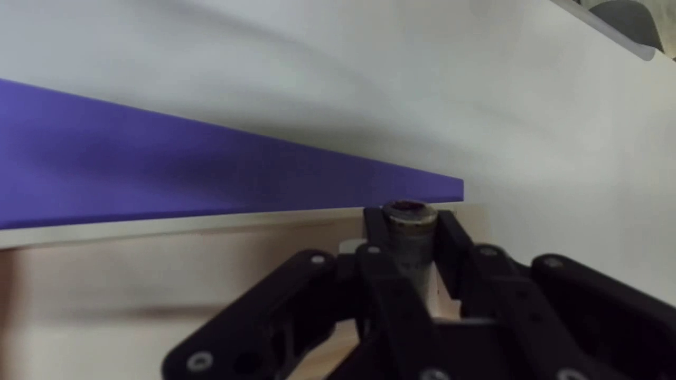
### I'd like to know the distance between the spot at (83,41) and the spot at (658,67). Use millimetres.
~725 mm

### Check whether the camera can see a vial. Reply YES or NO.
YES

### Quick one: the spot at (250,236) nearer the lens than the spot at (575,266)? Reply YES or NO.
NO

